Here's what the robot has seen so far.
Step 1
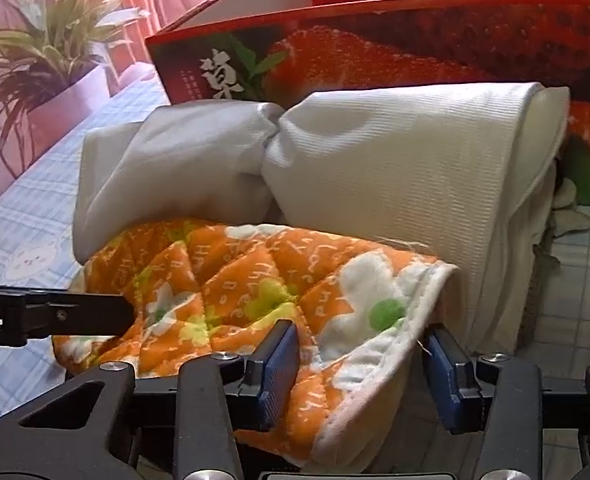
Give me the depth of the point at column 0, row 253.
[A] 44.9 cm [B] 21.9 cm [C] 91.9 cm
A
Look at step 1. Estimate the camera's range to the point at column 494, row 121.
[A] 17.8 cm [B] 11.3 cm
A
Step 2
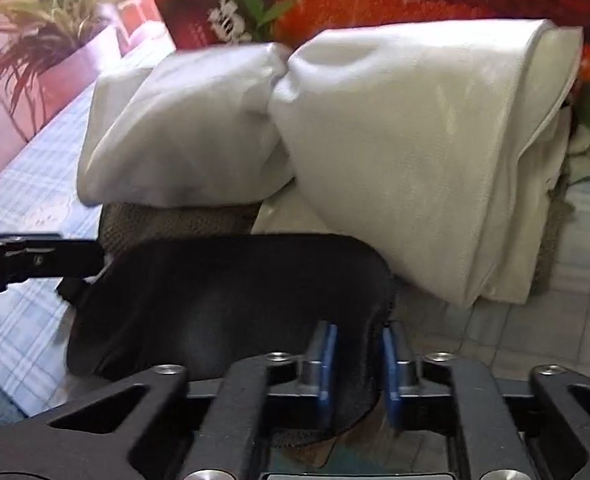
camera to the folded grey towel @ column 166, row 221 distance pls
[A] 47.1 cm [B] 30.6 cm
B
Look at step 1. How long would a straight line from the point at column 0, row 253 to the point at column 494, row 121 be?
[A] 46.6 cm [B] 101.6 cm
A
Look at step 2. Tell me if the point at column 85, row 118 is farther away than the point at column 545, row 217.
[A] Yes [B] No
A
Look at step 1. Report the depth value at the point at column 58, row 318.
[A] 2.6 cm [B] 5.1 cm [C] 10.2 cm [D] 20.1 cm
D
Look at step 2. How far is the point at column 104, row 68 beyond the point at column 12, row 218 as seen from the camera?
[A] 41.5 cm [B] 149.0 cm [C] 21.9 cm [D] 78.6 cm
C
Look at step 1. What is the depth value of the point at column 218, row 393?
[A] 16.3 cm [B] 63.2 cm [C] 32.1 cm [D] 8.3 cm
D
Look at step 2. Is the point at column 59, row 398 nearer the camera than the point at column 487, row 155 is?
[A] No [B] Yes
A
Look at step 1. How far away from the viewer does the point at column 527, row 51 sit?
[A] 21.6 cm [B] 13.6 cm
A
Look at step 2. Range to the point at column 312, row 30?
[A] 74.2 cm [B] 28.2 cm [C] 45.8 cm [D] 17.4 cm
B
